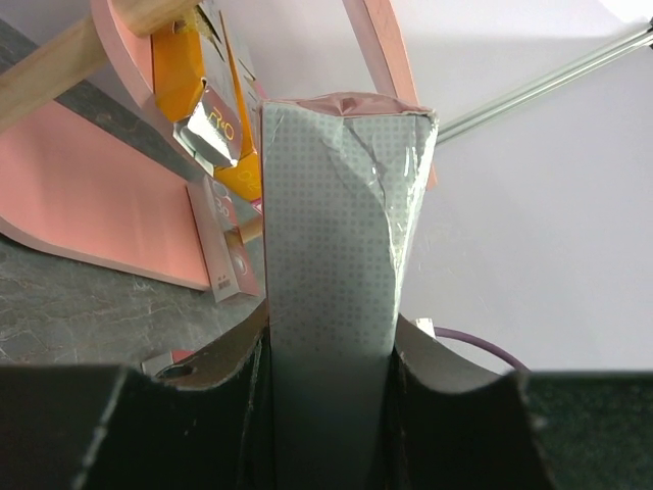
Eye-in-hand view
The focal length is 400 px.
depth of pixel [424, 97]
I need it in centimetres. roughly 84.5 cm
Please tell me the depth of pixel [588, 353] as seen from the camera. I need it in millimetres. roughly 742 mm
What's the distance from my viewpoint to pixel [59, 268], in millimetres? roughly 375 mm
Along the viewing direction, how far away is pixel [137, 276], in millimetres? roughly 468 mm
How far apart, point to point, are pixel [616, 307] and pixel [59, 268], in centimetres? roughly 88.1 cm
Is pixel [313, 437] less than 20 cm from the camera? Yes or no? yes
